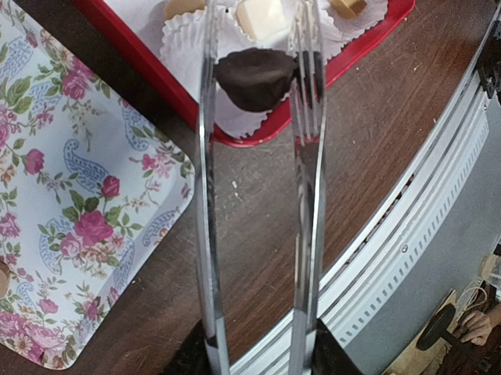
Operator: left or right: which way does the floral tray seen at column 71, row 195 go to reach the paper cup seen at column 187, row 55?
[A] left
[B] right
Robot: B
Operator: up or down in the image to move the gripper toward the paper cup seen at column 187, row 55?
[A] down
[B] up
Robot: B
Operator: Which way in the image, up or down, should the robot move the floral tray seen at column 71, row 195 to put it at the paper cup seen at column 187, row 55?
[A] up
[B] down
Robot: A
